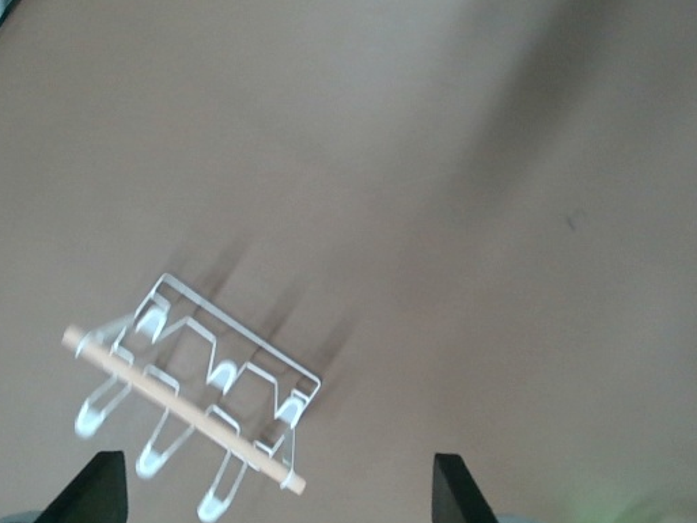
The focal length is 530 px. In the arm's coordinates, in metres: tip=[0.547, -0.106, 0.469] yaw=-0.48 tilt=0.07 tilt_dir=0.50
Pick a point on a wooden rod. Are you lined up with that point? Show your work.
Wooden rod: pixel (93, 351)
Spot straight below the gripper: (290, 328)
Error right in the image ~ -0.169 m
Error up in the image ~ 0.002 m
Image right, in the arm's axes = (cos(yaw), sin(yaw)) = (cos(-0.48), sin(-0.48)) = (0.887, -0.462)
Image up, in the arm's axes = (-sin(yaw), cos(yaw)) = (0.462, 0.887)
Move = error right * image right + error up * image up = -0.169 * (0.887, -0.462) + 0.002 * (0.462, 0.887) = (-0.149, 0.080) m
Target = tip + move = (0.547, -0.106) + (-0.149, 0.080) = (0.398, -0.026) m
Distance to move = sqrt((-0.149)**2 + 0.080**2) = 0.169 m
Lined up (within 0.02 m)? 0.169 >= 0.02, so no
